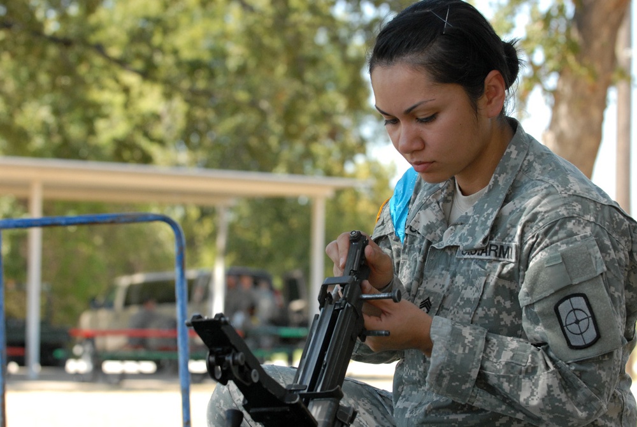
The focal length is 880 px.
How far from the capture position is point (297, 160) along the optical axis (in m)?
22.5

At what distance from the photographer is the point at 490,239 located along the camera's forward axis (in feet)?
7.72

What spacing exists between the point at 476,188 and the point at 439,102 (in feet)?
1.36

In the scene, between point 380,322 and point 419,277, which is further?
point 419,277

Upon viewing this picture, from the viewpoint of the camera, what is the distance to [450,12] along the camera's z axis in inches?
92.2

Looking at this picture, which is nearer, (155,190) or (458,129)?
(458,129)

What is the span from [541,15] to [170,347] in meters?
8.39

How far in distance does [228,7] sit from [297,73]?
17.2ft

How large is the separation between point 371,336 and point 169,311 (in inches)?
527

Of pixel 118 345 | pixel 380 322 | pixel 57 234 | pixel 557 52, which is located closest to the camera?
pixel 380 322

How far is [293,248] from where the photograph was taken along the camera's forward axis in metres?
26.5

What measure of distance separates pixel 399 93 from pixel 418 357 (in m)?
0.76

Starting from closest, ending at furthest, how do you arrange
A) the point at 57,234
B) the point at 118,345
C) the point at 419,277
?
1. the point at 419,277
2. the point at 118,345
3. the point at 57,234

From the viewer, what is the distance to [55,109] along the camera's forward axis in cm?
1483

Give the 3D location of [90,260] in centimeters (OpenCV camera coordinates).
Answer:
(-765, 159, 2944)

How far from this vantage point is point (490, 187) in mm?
2438

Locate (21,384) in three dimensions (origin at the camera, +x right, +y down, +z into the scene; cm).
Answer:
(-419, 241, 1238)

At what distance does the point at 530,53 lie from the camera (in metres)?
7.36

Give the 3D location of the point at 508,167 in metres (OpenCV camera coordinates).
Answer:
(0.52, -0.13, 2.42)

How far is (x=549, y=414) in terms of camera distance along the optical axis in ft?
6.77

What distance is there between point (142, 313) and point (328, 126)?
5535 mm

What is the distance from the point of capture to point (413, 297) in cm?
253

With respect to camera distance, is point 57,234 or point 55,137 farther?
point 57,234
